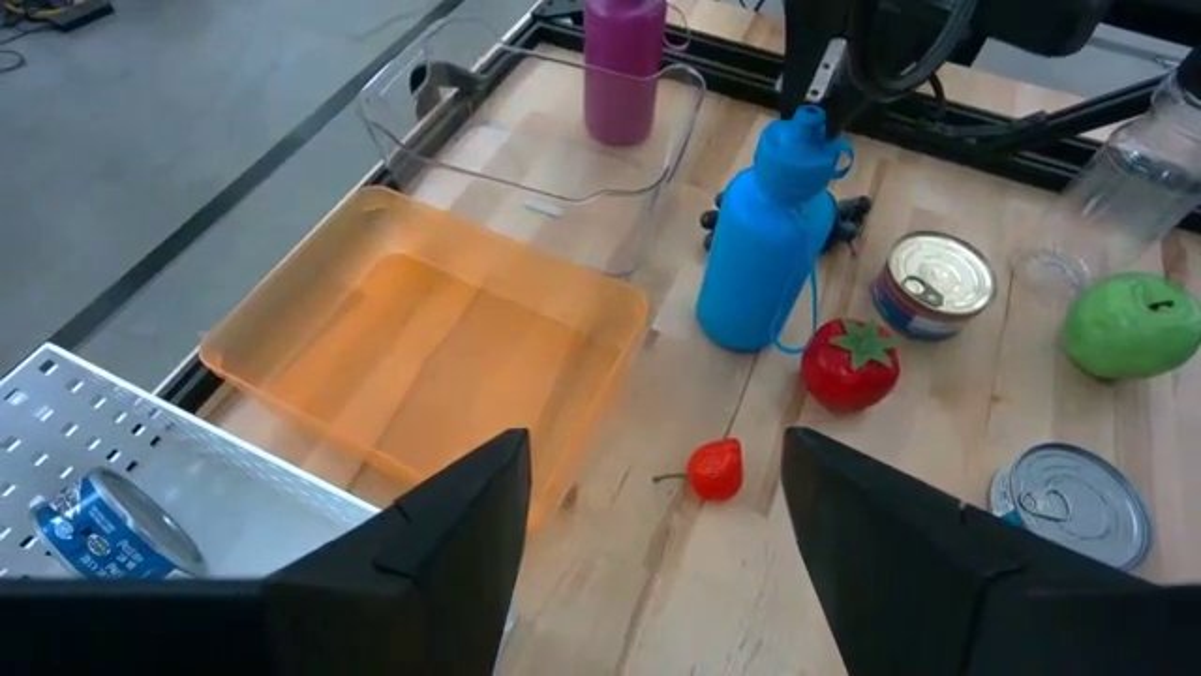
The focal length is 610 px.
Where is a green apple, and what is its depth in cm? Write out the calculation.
Position in the image: (1132, 327)
Opposite edges: (1131, 273), (1131, 378)
Apparent span = 378 - 273 = 105 px
Actual span ≈ 7.8 cm
Distance = focal length · actual span / apparent span = 610 · 7.8 / 105 = 45.3 cm
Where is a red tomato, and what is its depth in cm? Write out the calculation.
Position in the image: (849, 359)
Opposite edges: (802, 366), (897, 366)
Apparent span = 897 - 802 = 95 px
Actual span ≈ 6.3 cm
Distance = focal length · actual span / apparent span = 610 · 6.3 / 95 = 40.5 cm
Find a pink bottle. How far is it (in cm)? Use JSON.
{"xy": [631, 29], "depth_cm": 51.4}
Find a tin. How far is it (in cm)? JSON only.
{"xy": [1061, 494], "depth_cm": 39.4}
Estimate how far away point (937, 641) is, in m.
0.066
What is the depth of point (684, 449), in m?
0.438
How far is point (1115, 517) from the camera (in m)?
0.387
